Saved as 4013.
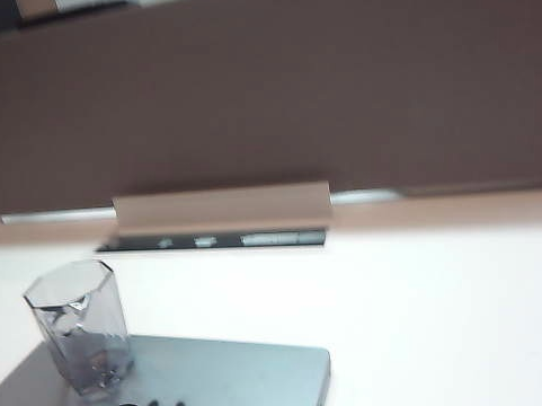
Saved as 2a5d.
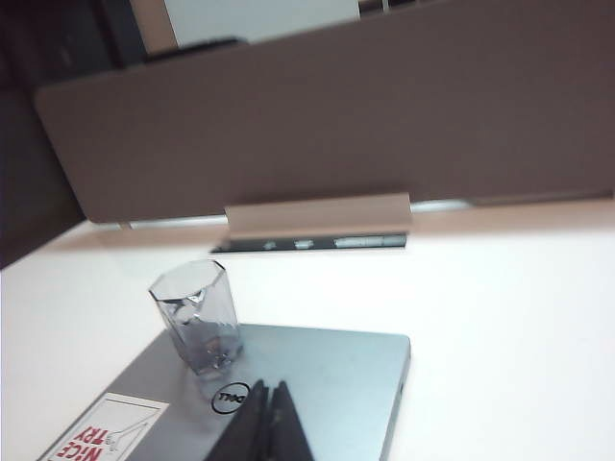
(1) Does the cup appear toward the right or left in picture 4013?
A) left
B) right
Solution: A) left
